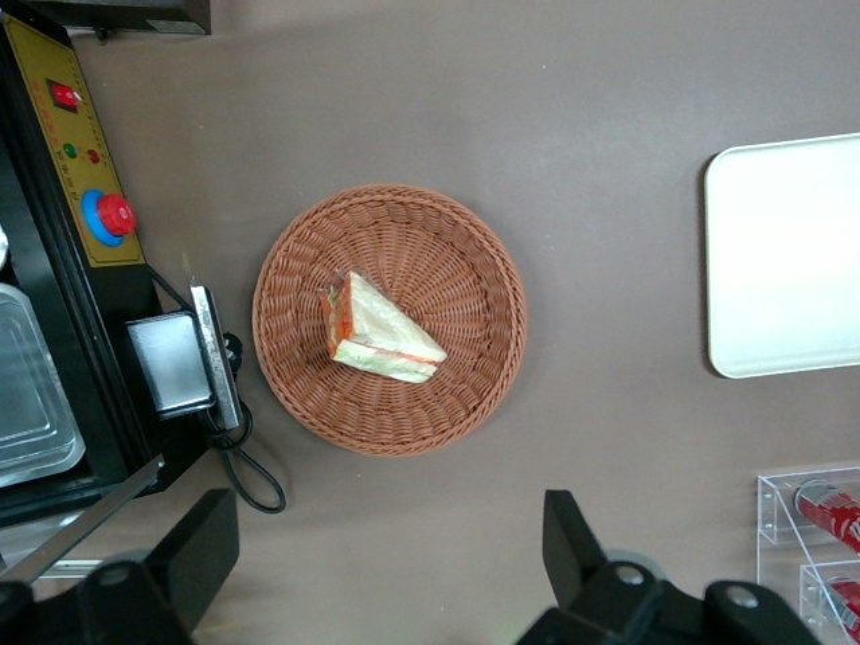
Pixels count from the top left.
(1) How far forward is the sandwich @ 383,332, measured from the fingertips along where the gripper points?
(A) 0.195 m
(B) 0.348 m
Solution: B
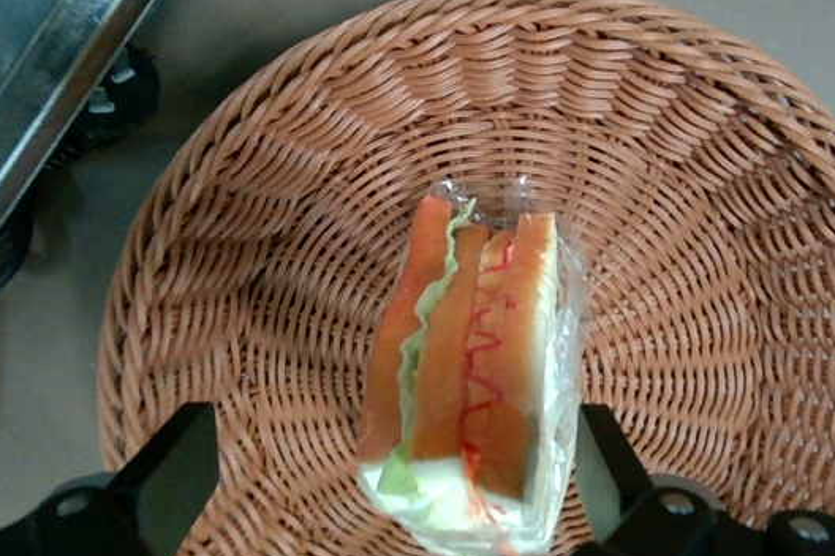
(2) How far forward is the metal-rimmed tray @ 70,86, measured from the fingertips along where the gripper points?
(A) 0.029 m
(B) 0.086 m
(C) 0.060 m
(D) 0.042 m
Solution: A
